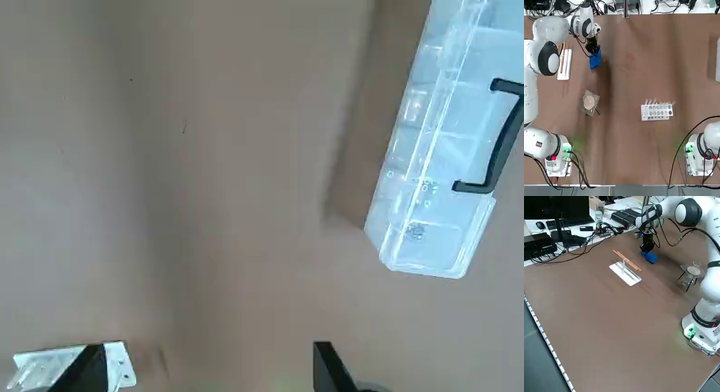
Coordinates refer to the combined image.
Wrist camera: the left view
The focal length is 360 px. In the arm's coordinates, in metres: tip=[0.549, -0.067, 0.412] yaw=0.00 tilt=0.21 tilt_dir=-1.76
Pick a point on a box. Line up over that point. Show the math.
Box: pixel (438, 146)
Going straight down, the gripper lands at: (238, 172)
Gap right in the picture: about 0.249 m
Gap up in the picture: about 0.049 m
Picture right, in the arm's axes = (cos(yaw), sin(yaw)) = (cos(0.00), sin(0.00)) = (1.000, 0.000)
Picture up, in the arm's axes = (-sin(yaw), cos(yaw)) = (0.000, 1.000)
Move = gap right * picture right + gap up * picture up = 0.249 * (1.000, 0.000) + 0.049 * (0.000, 1.000) = (0.249, 0.049) m
New position = tip + move = (0.549, -0.067) + (0.249, 0.049) = (0.798, -0.018) m
Distance to move = sqrt(0.249^2 + 0.049^2) = 0.254 m
Already lined up (within 0.02 m)? 0.254 >= 0.02, so no
